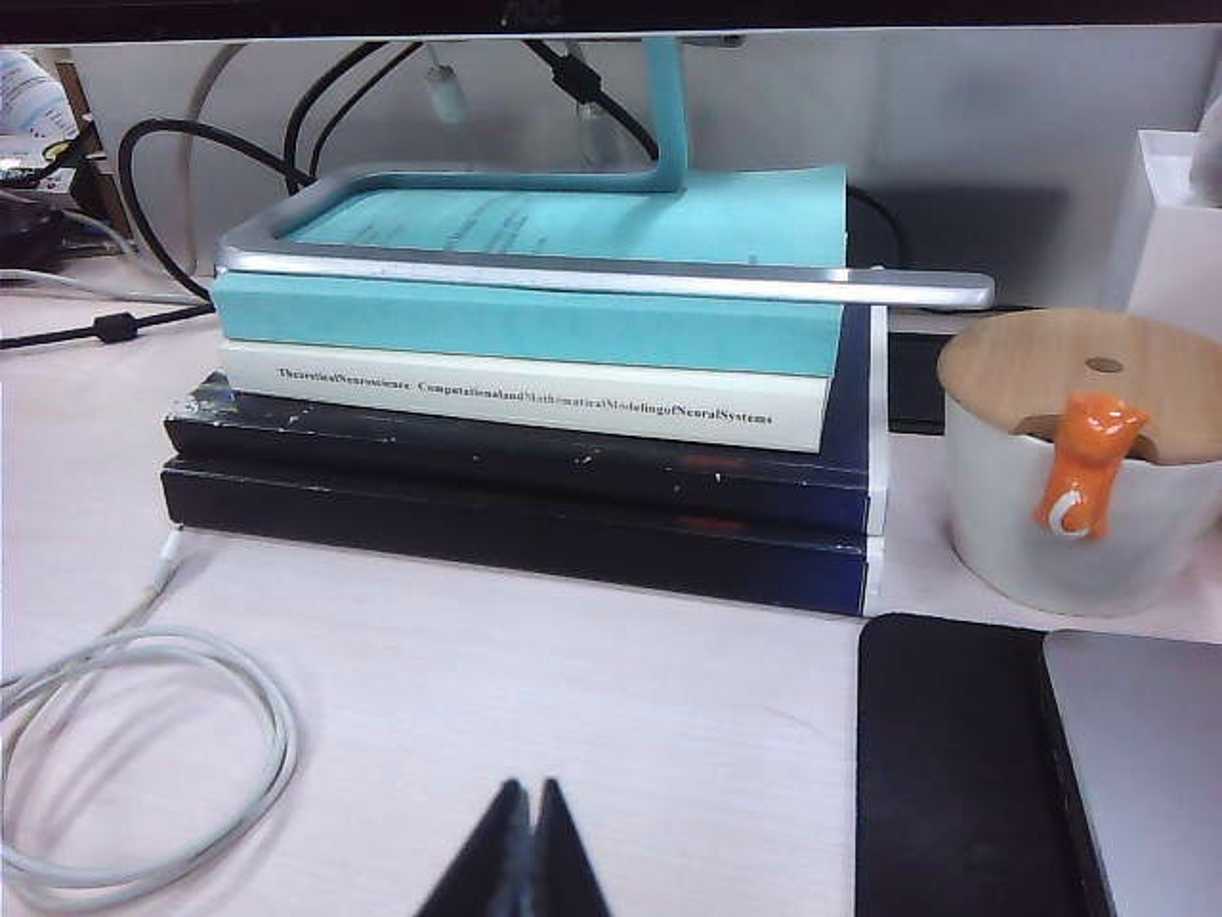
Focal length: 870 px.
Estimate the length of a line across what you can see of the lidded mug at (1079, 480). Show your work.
Real size ≈ 11.4 cm
Opposite edges: (1079, 310), (1079, 614)
Apparent size = 614 - 310 = 304 px
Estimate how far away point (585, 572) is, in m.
0.339
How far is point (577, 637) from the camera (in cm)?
31.5
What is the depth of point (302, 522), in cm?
36.3
